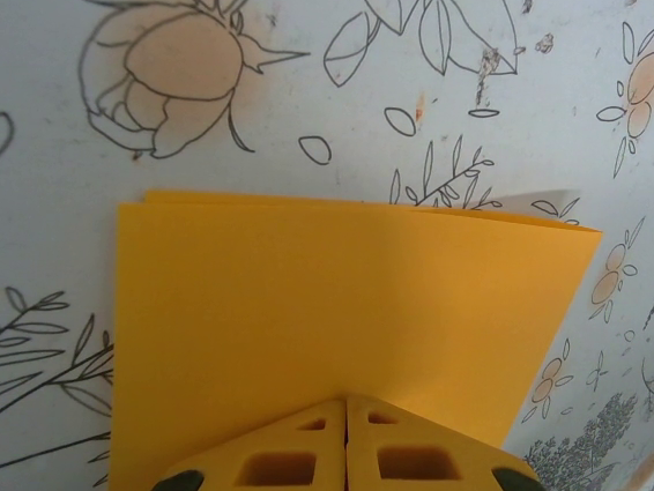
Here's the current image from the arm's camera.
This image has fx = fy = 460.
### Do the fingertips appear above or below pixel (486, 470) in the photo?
above

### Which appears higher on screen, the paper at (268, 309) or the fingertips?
the paper at (268, 309)

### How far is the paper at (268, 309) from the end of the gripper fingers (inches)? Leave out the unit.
1.4

